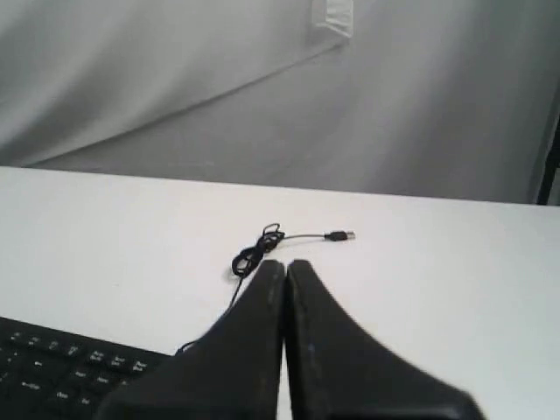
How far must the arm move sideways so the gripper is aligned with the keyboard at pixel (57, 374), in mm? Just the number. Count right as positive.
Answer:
-168
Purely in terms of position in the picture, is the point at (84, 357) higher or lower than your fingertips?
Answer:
lower
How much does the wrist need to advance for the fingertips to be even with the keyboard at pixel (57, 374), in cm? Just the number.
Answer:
16.3
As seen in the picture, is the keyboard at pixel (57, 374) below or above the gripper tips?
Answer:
below
